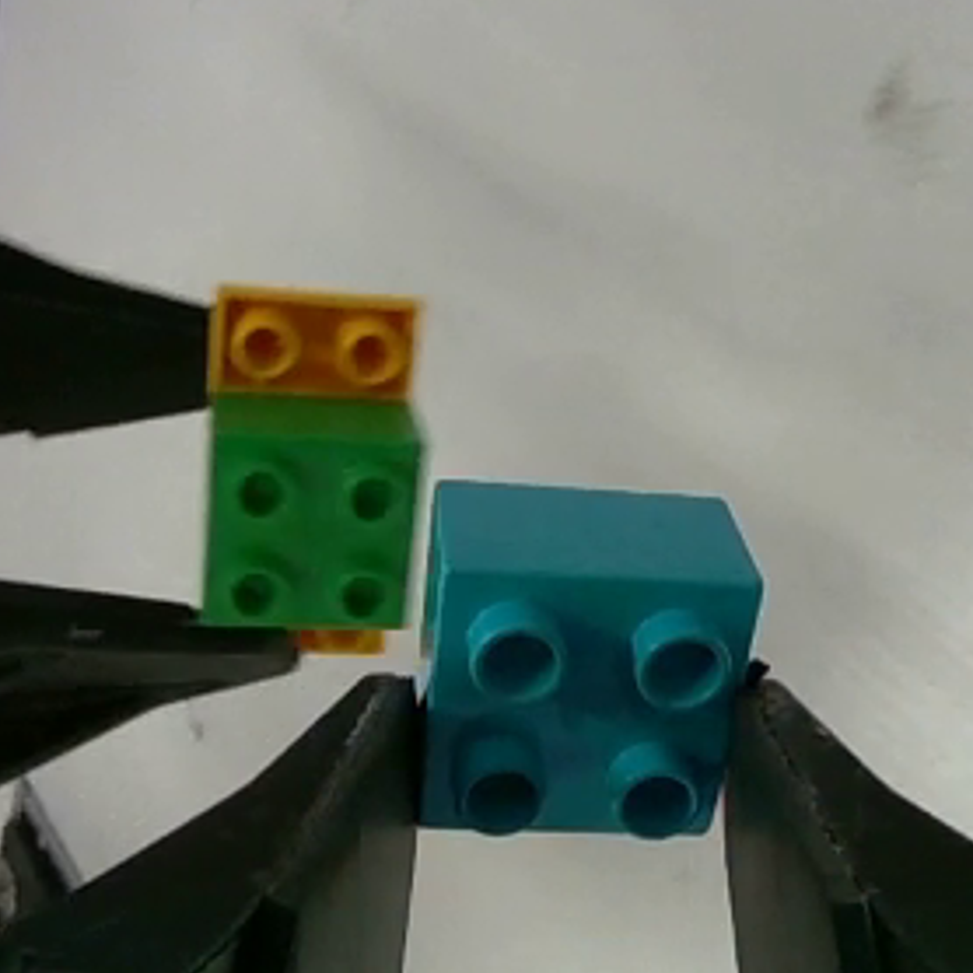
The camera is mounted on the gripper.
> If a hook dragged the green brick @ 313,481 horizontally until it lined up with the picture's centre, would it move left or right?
right
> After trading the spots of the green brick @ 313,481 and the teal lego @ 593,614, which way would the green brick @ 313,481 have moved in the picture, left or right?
right
